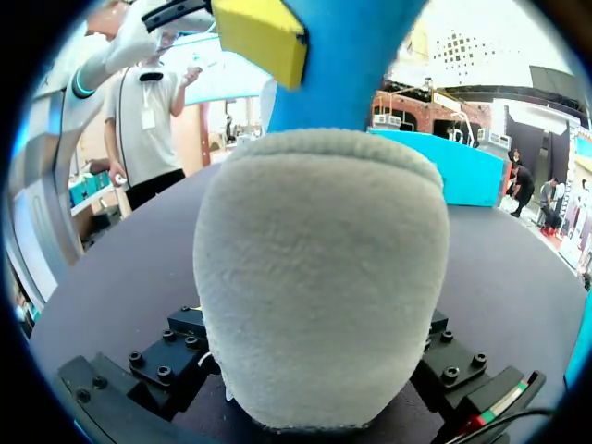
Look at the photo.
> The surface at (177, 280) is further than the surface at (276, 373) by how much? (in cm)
The surface at (177, 280) is farther by 12.0cm.
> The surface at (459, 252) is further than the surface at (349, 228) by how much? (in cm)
The surface at (459, 252) is farther by 16.2cm.
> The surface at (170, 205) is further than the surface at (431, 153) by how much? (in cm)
The surface at (170, 205) is farther by 4.7cm.
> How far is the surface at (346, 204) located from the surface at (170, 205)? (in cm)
It comes to 43.5cm.
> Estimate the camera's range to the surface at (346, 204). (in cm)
It's about 3.7cm away.
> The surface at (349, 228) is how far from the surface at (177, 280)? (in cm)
The distance is about 19.2cm.
